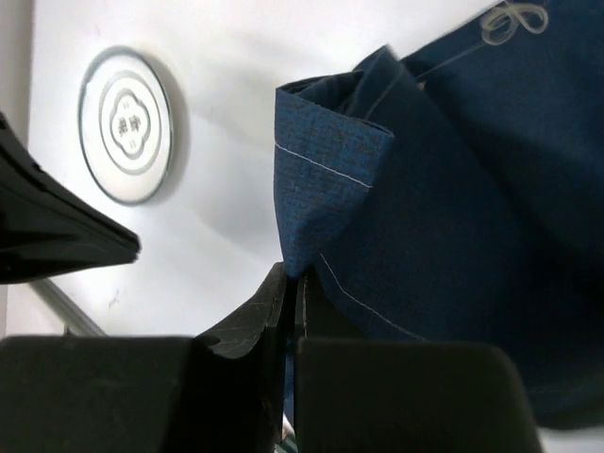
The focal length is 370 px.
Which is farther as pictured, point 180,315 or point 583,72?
point 180,315

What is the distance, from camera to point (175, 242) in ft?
1.460

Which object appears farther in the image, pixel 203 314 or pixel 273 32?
pixel 203 314

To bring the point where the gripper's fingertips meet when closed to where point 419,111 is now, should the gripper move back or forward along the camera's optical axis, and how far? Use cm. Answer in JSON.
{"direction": "forward", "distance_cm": 11.5}

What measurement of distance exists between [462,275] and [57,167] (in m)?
0.589

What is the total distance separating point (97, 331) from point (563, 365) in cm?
59.3

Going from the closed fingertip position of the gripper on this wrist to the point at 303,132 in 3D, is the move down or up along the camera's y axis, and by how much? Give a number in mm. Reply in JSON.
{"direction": "up", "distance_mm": 48}

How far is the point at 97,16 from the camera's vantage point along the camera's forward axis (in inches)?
17.86

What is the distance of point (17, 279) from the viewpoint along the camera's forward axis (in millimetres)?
233

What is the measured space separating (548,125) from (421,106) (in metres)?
0.083

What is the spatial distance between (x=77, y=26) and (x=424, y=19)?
0.454 metres

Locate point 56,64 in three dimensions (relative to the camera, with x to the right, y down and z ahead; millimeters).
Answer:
(-359, -225, 517)

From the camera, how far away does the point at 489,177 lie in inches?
10.59

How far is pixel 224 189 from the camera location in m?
0.391

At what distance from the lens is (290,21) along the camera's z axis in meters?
0.322

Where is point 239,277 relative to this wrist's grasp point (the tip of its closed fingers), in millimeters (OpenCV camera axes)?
(-71, 39, 251)

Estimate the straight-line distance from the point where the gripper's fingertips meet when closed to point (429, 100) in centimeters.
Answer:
18.6

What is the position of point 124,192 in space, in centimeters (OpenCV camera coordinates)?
(-24.3, -4.0, 48.0)

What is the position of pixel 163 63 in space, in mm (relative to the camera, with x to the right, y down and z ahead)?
(-163, -178, 408)

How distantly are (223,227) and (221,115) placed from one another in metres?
0.117

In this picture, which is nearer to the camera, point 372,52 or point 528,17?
point 528,17

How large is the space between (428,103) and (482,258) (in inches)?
4.70

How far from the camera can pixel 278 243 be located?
366 millimetres

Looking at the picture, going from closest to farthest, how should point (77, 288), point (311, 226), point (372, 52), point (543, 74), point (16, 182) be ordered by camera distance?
point (311, 226) → point (16, 182) → point (543, 74) → point (372, 52) → point (77, 288)

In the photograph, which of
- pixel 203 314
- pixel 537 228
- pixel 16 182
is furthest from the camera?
pixel 203 314

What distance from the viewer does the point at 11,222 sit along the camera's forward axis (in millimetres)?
220

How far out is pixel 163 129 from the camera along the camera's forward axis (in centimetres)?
42.3
